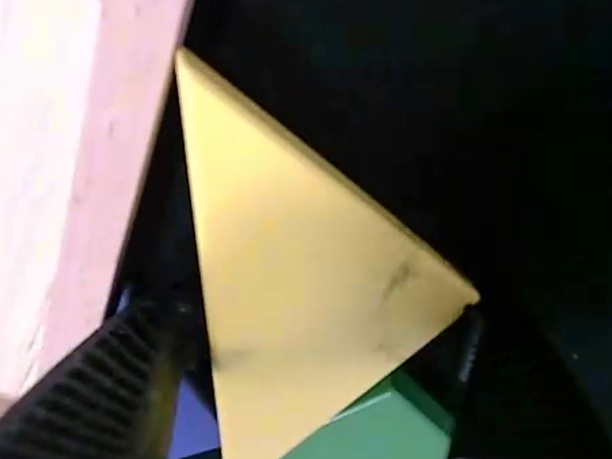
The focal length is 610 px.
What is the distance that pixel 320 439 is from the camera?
13.6cm

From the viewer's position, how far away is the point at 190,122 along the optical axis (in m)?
0.092

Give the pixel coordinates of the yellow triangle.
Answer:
[288, 287]

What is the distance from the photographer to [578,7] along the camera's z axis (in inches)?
3.35

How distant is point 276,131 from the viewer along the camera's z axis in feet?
0.310

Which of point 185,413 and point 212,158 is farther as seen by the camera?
point 185,413

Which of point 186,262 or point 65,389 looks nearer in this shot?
point 65,389

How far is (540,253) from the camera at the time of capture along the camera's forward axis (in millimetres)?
112

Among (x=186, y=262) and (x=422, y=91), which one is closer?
(x=422, y=91)

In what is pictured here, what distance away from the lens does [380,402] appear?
126 millimetres

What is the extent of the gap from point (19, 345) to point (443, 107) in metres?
0.098

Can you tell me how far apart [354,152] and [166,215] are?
0.036 m

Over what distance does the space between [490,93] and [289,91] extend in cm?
3.0

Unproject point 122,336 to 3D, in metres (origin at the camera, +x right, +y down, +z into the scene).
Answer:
(-0.032, 0.019, 0.105)

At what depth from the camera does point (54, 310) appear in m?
0.119

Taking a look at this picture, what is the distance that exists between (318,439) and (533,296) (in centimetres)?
5.4

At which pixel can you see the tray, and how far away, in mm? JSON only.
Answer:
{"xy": [141, 83], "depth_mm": 89}

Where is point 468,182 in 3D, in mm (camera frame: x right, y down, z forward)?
(26, -8, 103)

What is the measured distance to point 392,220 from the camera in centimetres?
10.5
